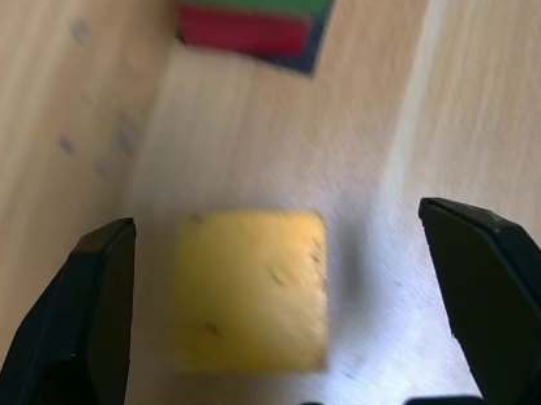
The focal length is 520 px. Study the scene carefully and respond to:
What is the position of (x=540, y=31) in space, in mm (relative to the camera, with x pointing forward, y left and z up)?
(191, -95, 61)

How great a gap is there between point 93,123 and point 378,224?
0.105 meters

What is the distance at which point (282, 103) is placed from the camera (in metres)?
0.181

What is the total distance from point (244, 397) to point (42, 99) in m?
0.124

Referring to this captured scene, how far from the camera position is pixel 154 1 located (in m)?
0.184

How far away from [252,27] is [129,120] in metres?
0.053

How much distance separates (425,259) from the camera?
0.581 ft

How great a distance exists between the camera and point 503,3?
0.192 metres

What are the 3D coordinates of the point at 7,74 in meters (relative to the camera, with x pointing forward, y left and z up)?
(0.176, 0.095, 0.046)

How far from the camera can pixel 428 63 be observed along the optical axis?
7.37 inches

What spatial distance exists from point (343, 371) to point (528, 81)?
120mm

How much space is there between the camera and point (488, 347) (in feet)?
0.329

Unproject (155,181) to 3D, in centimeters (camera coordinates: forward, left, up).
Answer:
(17.4, 4.0, 0.7)

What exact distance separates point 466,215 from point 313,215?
3.7 centimetres

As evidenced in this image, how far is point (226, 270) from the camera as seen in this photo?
0.430 feet

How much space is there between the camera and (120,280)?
10.3 cm

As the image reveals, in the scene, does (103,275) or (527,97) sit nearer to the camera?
(103,275)

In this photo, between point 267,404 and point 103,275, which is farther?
point 267,404

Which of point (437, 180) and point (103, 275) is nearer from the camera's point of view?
point (103, 275)

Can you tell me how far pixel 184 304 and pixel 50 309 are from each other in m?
0.051

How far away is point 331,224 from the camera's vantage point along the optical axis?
6.93 inches
